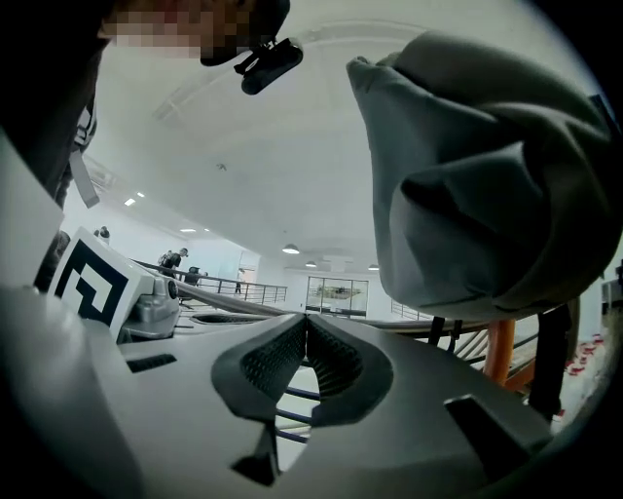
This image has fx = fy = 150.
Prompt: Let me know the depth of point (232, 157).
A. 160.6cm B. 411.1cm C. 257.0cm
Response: C. 257.0cm

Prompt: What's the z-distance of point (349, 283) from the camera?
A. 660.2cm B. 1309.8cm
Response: A. 660.2cm

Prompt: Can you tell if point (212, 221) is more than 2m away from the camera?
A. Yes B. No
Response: A. Yes

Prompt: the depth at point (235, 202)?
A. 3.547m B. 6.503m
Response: A. 3.547m

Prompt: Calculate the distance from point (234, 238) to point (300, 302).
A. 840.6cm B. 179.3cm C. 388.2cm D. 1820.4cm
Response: C. 388.2cm

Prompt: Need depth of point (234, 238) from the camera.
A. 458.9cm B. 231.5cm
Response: A. 458.9cm

